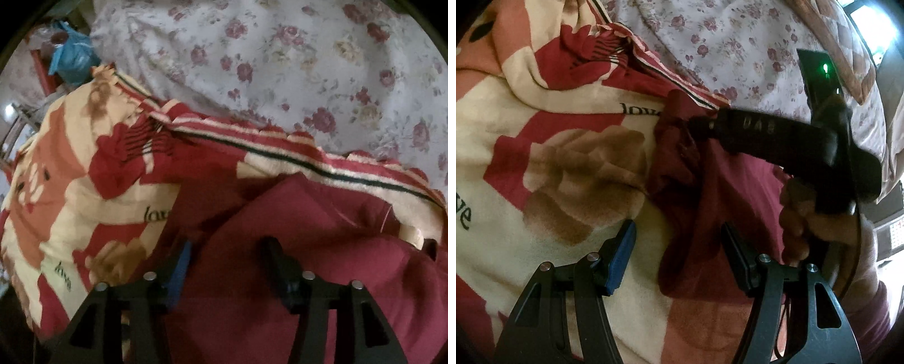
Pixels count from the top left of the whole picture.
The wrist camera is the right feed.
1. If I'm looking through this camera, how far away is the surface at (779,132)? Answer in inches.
about 3 inches
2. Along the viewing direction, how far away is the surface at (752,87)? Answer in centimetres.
about 26 centimetres
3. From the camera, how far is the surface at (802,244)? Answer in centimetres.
about 10 centimetres
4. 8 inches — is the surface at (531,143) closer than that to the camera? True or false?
true
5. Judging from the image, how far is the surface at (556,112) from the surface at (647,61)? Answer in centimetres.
about 16 centimetres
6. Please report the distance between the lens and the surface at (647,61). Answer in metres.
about 0.21 metres
